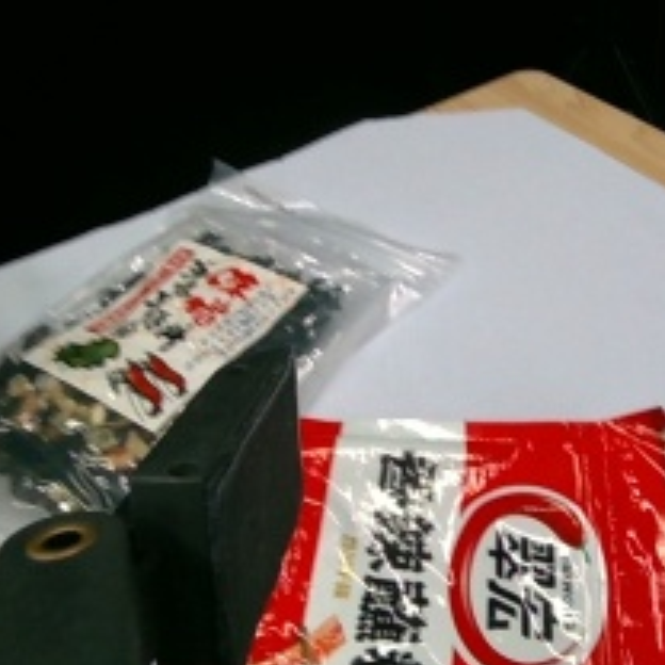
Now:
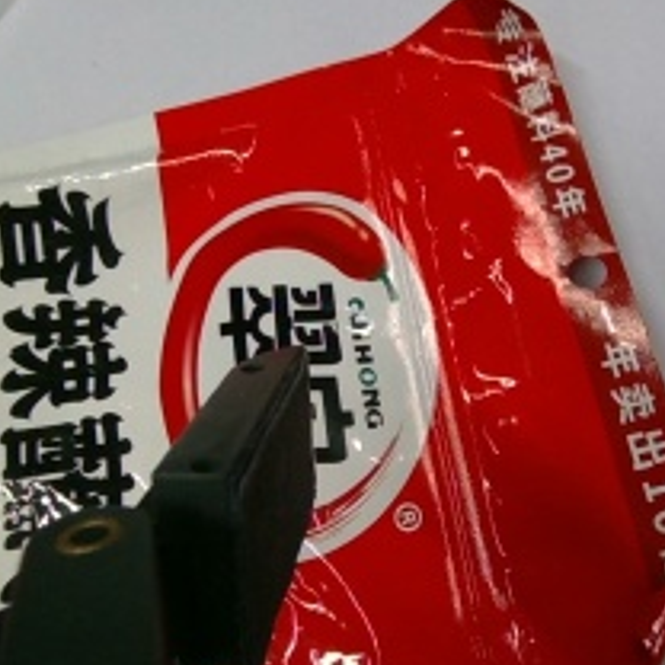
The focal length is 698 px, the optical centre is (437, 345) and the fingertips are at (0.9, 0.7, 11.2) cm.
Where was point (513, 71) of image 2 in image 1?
out of view
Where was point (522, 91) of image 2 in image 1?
out of view
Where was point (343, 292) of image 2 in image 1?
[559, 551]
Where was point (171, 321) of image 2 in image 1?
[459, 539]
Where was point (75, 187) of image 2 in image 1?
[422, 453]
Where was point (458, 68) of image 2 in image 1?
[639, 445]
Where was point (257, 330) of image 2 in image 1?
[510, 558]
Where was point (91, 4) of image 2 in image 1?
[430, 344]
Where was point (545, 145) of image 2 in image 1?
out of view
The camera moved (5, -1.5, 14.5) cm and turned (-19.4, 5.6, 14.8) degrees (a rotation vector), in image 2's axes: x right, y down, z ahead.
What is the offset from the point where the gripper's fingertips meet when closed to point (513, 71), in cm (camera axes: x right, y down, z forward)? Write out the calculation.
In image 1: out of view, so can't triangulate
Depth ≈ 16.2 cm
Right of the camera = (x - centre x) · depth / focal length = (513 - 437) · 16.2 / 698 = 1.8 cm
Down from the camera = (y - centre y) · depth / focal length = (71 - 345) · 16.2 / 698 = -6.4 cm
Offset = (right, down, depth) - fingertips = (1.8, -6.4, 16.2) - (0.9, 0.7, 11.2) = (0.9, -7.1, 5.0) cm
Is that point where the fingertips would close? no
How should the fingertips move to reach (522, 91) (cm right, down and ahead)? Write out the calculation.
In image 1: out of view, so can't triangulate
Depth ≈ 16.1 cm
Right of the camera = (x - centre x) · depth / focal length = (522 - 437) · 16.1 / 698 = 2.0 cm
Down from the camera = (y - centre y) · depth / focal length = (91 - 345) · 16.1 / 698 = -5.9 cm
Offset = (right, down, depth) - fingertips = (2.0, -5.9, 16.1) - (0.9, 0.7, 11.2) = (1.1, -6.6, 4.9) cm
Is that point where the fingertips would close? no
